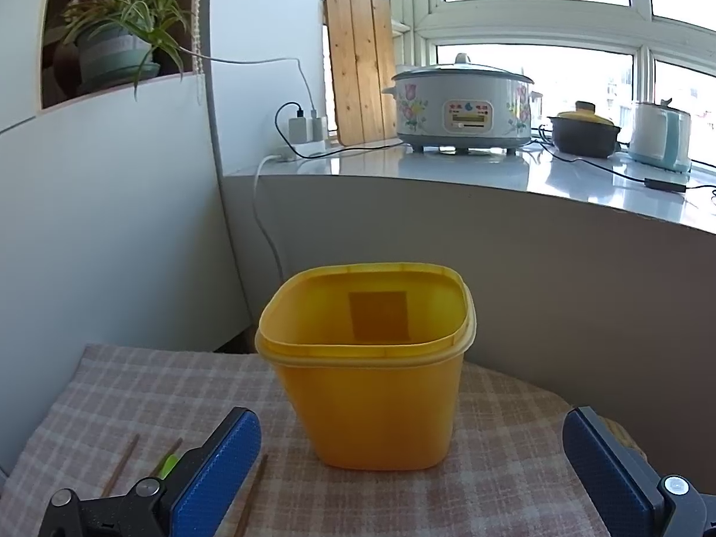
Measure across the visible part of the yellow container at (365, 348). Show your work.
Actual size ≈ 16.6 cm
Opposite edges: (365, 264), (365, 469)
Size in the image = 469 - 264 = 205 px
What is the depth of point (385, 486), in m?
0.262
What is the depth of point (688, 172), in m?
0.629
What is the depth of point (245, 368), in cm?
38.5
